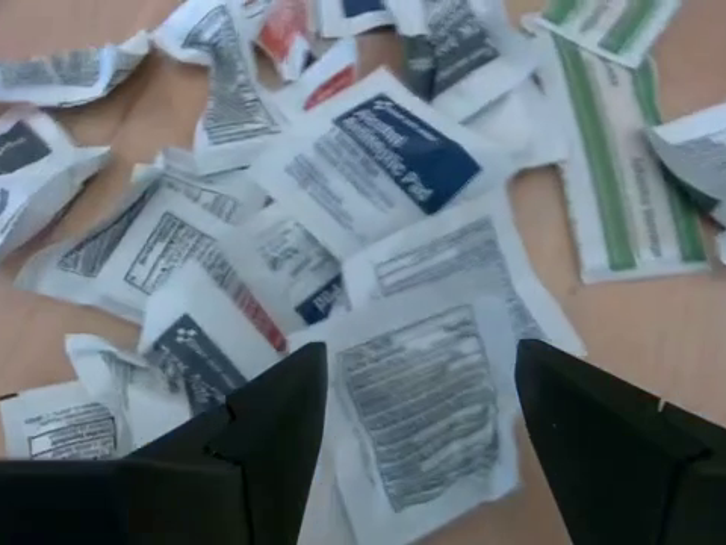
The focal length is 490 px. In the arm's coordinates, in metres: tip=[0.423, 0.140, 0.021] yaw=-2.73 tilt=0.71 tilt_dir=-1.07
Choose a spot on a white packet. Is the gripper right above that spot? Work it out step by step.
White packet: at (9, 180)
Going straight down, the gripper lands at: (420, 363)
Error right in the picture ≈ -0.119 m
Error up in the picture ≈ 0.054 m
Picture right, in the arm's axes = (cos(yaw), sin(yaw)) = (cos(-2.73), sin(-2.73)) = (-0.916, -0.400)
Picture up, in the arm's axes = (-sin(yaw), cos(yaw)) = (0.400, -0.916)
Move = error right · picture right + error up · picture up = -0.119 · (-0.916, -0.400) + 0.054 · (0.400, -0.916) = (0.131, -0.002) m
Target = tip + move = (0.423, 0.140) + (0.131, -0.002) = (0.554, 0.138) m
Length of the move = √(0.131² + (-0.002)²) = 0.131 m
Lined up (within 0.02 m)? 0.131 ≥ 0.02, so no
